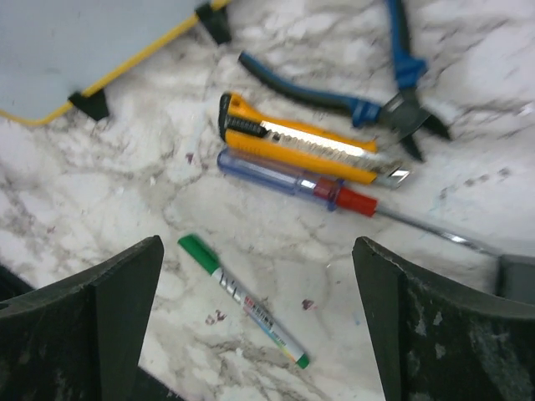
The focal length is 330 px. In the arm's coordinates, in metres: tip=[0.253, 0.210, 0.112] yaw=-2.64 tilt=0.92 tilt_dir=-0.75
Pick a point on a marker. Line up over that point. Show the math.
Marker: pixel (199, 251)
Where the gripper would land: (314, 227)
Gap right in the image ~ -0.096 m
Gap up in the image ~ -0.021 m
Image right, in the arm's axes = (cos(yaw), sin(yaw)) = (cos(-2.64), sin(-2.64)) = (-0.877, -0.481)
Image up, in the arm's axes = (-sin(yaw), cos(yaw)) = (0.481, -0.877)
Move = gap right * image right + gap up * image up = -0.096 * (-0.877, -0.481) + (-0.021) * (0.481, -0.877) = (0.074, 0.065) m
Target = tip + move = (0.253, 0.210) + (0.074, 0.065) = (0.327, 0.275) m
Length of the move = sqrt(0.074**2 + 0.065**2) = 0.098 m
Lined up to begin with (within 0.02 m)? 0.098 >= 0.02, so no
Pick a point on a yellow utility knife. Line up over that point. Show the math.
Yellow utility knife: pixel (307, 146)
Where the gripper would land: (314, 227)
Gap right in the image ~ 0.000 m
Gap up in the image ~ 0.057 m
Image right, in the arm's axes = (cos(yaw), sin(yaw)) = (cos(-2.64), sin(-2.64)) = (-0.877, -0.481)
Image up, in the arm's axes = (-sin(yaw), cos(yaw)) = (0.481, -0.877)
Move = gap right * image right + gap up * image up = 0.000 * (-0.877, -0.481) + 0.057 * (0.481, -0.877) = (0.027, -0.050) m
Target = tip + move = (0.253, 0.210) + (0.027, -0.050) = (0.280, 0.160) m
Length of the move = sqrt(0.027**2 + (-0.050)**2) = 0.057 m
Lined up to begin with (within 0.02 m)? 0.057 >= 0.02, so no
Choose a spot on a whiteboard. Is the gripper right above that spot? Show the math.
Whiteboard: pixel (62, 46)
Where the gripper would land: (314, 227)
Gap right in the image ~ -0.176 m
Gap up in the image ~ 0.140 m
Image right, in the arm's axes = (cos(yaw), sin(yaw)) = (cos(-2.64), sin(-2.64)) = (-0.877, -0.481)
Image up, in the arm's axes = (-sin(yaw), cos(yaw)) = (0.481, -0.877)
Move = gap right * image right + gap up * image up = -0.176 * (-0.877, -0.481) + 0.140 * (0.481, -0.877) = (0.222, -0.038) m
Target = tip + move = (0.253, 0.210) + (0.222, -0.038) = (0.475, 0.172) m
Length of the move = sqrt(0.222**2 + (-0.038)**2) = 0.225 m
Lined up (within 0.02 m)? 0.225 >= 0.02, so no
